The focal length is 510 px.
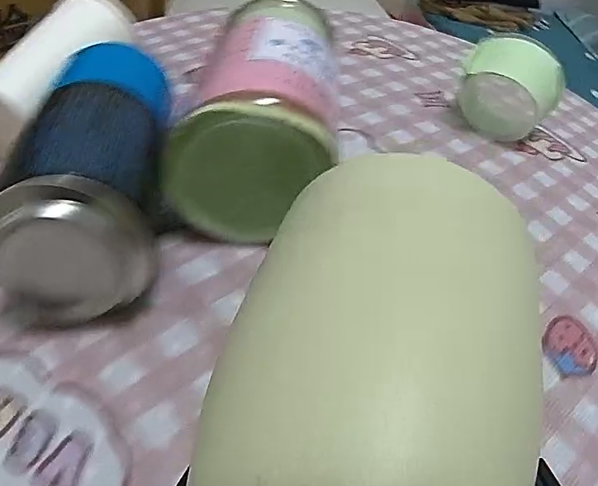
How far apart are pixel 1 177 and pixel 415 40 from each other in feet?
1.170

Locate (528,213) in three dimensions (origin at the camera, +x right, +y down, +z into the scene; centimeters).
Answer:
(11.6, -1.8, 24.3)

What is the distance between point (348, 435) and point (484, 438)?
0.025 metres

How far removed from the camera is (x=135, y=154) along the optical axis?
0.152 meters

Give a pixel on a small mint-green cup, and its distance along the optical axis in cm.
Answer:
(512, 82), 25.9 cm

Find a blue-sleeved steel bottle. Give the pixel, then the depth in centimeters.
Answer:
(78,189), 13.6 centimeters

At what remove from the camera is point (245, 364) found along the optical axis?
0.300 ft

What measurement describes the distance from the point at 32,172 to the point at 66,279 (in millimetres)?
36

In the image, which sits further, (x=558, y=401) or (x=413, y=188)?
(x=558, y=401)

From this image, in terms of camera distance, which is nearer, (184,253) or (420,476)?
(420,476)

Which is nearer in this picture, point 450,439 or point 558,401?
point 450,439

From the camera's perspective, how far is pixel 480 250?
106mm

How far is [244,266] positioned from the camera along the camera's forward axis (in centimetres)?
20.1

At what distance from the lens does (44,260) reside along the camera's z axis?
14.6 cm

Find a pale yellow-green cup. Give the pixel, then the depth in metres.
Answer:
[376, 396], 0.079 metres

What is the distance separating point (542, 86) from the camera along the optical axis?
26.4 centimetres

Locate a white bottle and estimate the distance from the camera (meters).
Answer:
(45,57), 0.229 meters

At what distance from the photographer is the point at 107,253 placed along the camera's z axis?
14.8cm

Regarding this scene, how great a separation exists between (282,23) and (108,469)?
0.191 meters

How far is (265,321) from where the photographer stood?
9.7 centimetres

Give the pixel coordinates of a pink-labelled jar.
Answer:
(260,131)

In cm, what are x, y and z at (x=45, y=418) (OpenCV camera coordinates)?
(-8.7, 5.4, 14.7)
